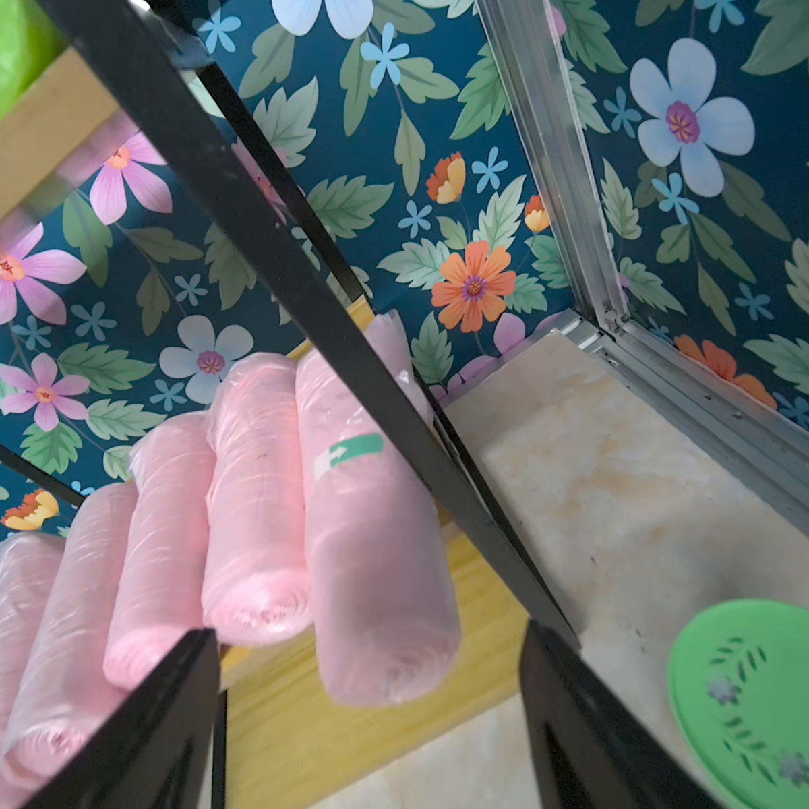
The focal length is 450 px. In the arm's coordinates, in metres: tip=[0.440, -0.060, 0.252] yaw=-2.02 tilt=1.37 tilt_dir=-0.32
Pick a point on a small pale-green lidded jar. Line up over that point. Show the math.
Small pale-green lidded jar: at (801, 700)
Spot straight below the gripper: below the image
Offset right in the image: about 0.081 m
Offset up in the image: about 0.017 m
Image right, in the arm's axes = (cos(yaw), sin(yaw)) = (cos(-2.02), sin(-2.02)) = (-0.434, -0.901)
Image up, in the arm's axes = (-sin(yaw), cos(yaw)) = (0.901, -0.434)
Move = offset right * image right + offset up * image up = 0.081 * (-0.434, -0.901) + 0.017 * (0.901, -0.434) = (-0.020, -0.080) m
Target = tip + move = (0.440, -0.060) + (-0.020, -0.080) = (0.420, -0.140) m
Distance to move = sqrt((-0.020)^2 + (-0.080)^2) = 0.082 m
Lined up to begin with (within 0.02 m)? 0.082 >= 0.02, so no
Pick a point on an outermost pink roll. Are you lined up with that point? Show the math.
Outermost pink roll: at (377, 560)
Spot straight below the gripper: below the image
Offset right in the image: about -0.012 m
Offset up in the image: about 0.035 m
Image right, in the arm's axes = (cos(yaw), sin(yaw)) = (cos(-2.02), sin(-2.02)) = (-0.434, -0.901)
Image up, in the arm's axes = (-sin(yaw), cos(yaw)) = (0.901, -0.434)
Move = offset right * image right + offset up * image up = -0.012 * (-0.434, -0.901) + 0.035 * (0.901, -0.434) = (0.037, -0.004) m
Target = tip + move = (0.440, -0.060) + (0.037, -0.004) = (0.477, -0.064) m
Distance to move = sqrt(0.037^2 + (-0.004)^2) = 0.037 m
Lined up (within 0.02 m)? 0.037 >= 0.02, so no
